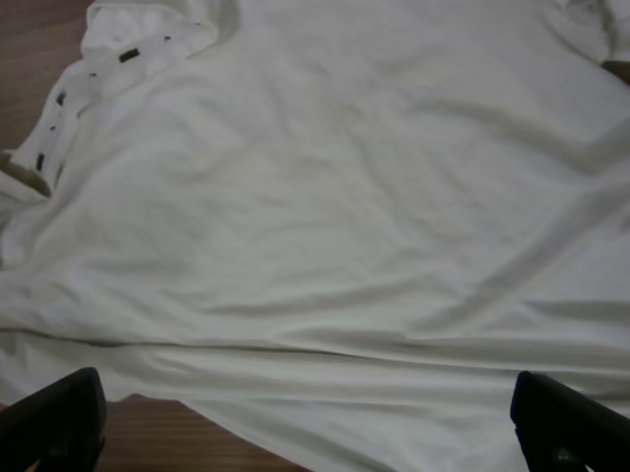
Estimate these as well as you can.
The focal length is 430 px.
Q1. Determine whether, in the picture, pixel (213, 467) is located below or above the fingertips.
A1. below

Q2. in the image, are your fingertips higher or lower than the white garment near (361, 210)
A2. lower

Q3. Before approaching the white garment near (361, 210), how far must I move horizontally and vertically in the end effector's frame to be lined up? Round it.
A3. right 3 centimetres; down 3 centimetres

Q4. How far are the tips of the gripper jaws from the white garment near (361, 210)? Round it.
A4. 20 centimetres

